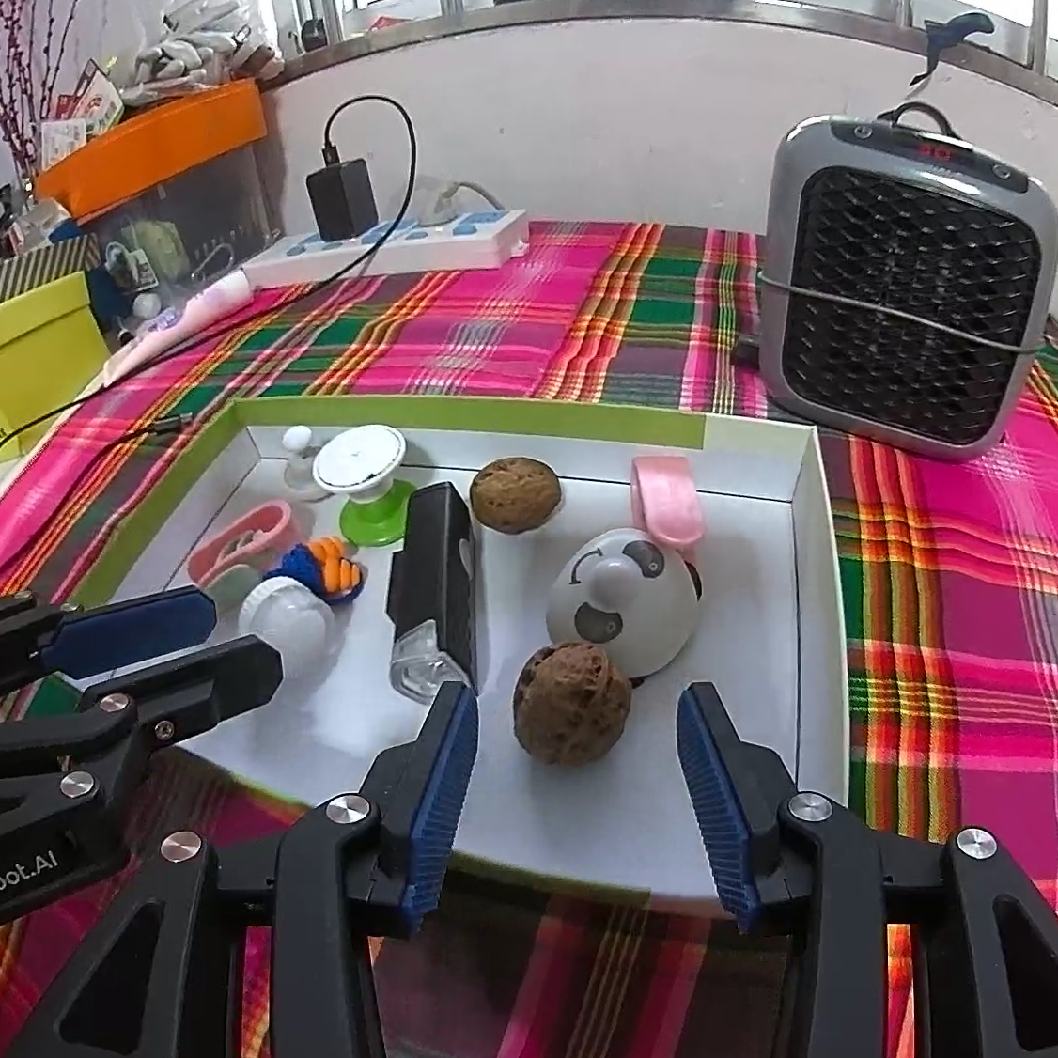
Q1. Suppose something hits the walnut at (573, 700) on the side next to the grey heater at (907, 272). Does the walnut at (573, 700) move left or right in the image?
A1. Left

Q2. If you tore the picture into two strips with a vertical tear separating the grey heater at (907, 272) from the walnut at (573, 700), which strip would the grey heater at (907, 272) be on, the left or right strip?
A2. Right

